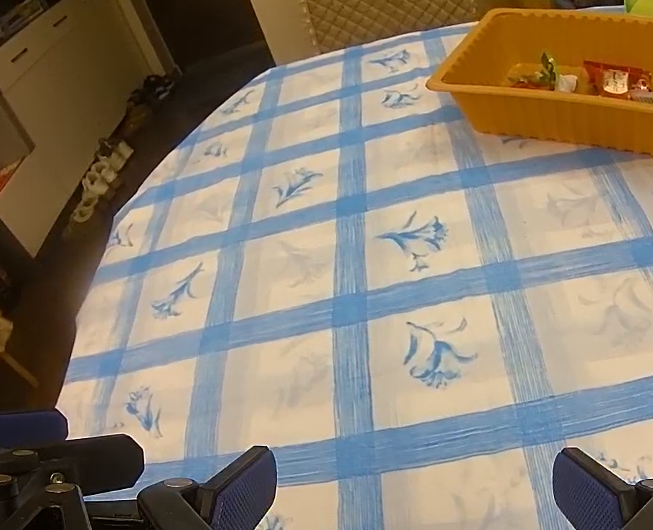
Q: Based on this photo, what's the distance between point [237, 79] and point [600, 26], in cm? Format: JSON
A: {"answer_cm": 262.3}
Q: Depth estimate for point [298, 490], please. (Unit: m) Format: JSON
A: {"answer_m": 0.308}
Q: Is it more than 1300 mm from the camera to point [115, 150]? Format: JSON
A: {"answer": true}
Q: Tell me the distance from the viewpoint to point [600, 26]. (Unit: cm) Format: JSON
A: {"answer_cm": 49.8}
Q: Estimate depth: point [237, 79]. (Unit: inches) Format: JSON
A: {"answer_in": 113.0}
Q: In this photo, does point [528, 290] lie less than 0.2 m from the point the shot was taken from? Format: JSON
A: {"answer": false}
